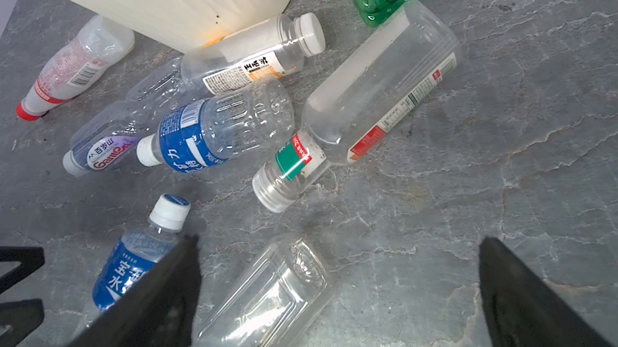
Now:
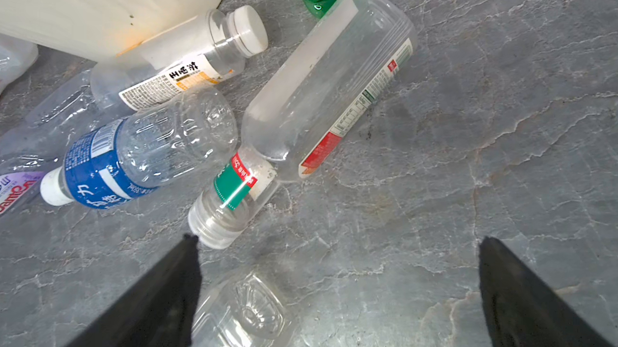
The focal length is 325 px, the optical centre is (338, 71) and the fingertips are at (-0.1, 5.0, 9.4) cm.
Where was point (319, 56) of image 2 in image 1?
[371, 61]
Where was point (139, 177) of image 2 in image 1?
[216, 148]
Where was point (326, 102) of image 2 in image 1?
[374, 101]
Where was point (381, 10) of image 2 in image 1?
[431, 26]
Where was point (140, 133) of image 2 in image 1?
[219, 112]
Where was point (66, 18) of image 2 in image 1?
[171, 14]
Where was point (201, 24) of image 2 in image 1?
[272, 26]
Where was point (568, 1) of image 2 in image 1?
[607, 26]
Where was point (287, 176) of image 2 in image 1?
[337, 159]
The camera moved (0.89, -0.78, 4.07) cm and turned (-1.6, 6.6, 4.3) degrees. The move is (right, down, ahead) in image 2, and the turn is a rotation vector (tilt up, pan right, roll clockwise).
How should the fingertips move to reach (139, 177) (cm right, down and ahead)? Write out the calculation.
Same point in image 1: (216, 148)
Lens distortion: small
Corrected for the turn = (216, 148) rotated by (1.6, -6.6, -4.3) degrees = (178, 153)
Parallax in x = 178 − 139 = 39 px
Pixels from centre = 178 − 338 = -160 px
Depth = (focal length × move right − pixels from centre × move ahead) / parallax = (325 × 0.89 − (-160) × 4.07) / 39 = (289.25 − (-651.2)) / 39 = 940.45 / 39 = 24.1 cm
Right of the camera ≈ -14.8 cm
Down from the camera ≈ 7.4 cm
From the fingertips = (right, down, depth) − fingertips = (-14.8, 7.4, 24.1) − (-0.1, 5.0, 9.4) = (-14.7, 2.4, 14.7) cm
Would closing now pinch that exact spot? no
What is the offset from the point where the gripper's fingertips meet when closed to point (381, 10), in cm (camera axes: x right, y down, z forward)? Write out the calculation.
Same point in image 1: (431, 26)
Lens distortion: small
Corrected for the turn = (431, 26) rotated by (1.6, -6.6, -4.3) degrees = (388, 13)
Parallax in x = 388 − 381 = 7 px, too small to triangulate
Depth by eye ≈ 22.0 cm
Right of the camera ≈ 2.9 cm
Down from the camera ≈ -3.9 cm
From the fingertips = (right, down, depth) − fingertips = (2.9, -3.9, 22.0) − (-0.1, 5.0, 9.4) = (3.0, -8.9, 12.6) cm
Would closing now pinch that exact spot? no
